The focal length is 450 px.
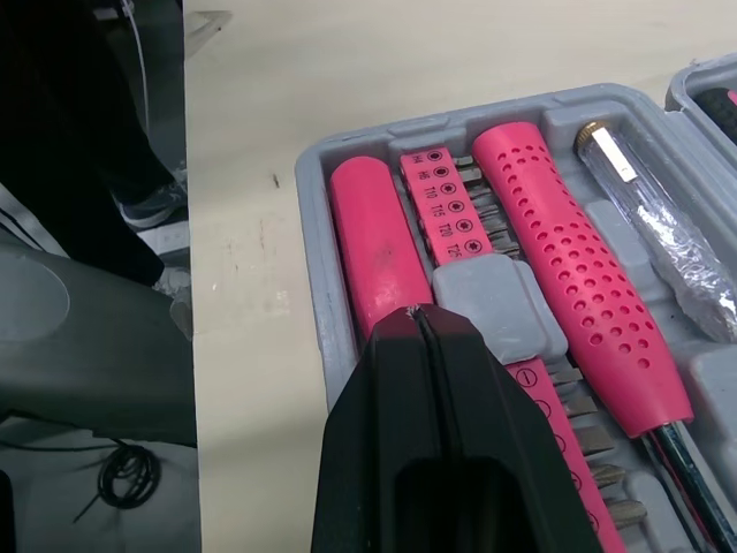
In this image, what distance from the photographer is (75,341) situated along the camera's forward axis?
0.799 ft

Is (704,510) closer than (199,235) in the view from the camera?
Yes

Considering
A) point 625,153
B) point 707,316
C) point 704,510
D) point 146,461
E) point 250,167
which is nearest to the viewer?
point 704,510

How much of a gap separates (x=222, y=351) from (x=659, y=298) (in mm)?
124

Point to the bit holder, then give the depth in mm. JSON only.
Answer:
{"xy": [443, 206], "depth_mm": 139}

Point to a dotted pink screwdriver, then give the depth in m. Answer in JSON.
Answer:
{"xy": [576, 265], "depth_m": 0.119}

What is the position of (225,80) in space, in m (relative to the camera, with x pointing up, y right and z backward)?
(0.094, -0.070, -0.214)

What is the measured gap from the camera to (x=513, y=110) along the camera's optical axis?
0.507 feet

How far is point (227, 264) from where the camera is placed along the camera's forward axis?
6.02 inches

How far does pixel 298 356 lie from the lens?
13.1 cm

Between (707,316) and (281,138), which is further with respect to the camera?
(281,138)

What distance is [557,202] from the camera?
12.9 centimetres

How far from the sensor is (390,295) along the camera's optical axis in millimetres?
119

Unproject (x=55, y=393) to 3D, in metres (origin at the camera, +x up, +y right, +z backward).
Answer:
(-0.060, -0.165, -0.233)

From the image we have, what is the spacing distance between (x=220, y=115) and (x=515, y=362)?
16.4 centimetres

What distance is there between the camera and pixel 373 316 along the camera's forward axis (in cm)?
11.6

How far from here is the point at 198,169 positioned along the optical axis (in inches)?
7.09

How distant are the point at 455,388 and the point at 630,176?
11.2 centimetres

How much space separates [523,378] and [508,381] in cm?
4.0
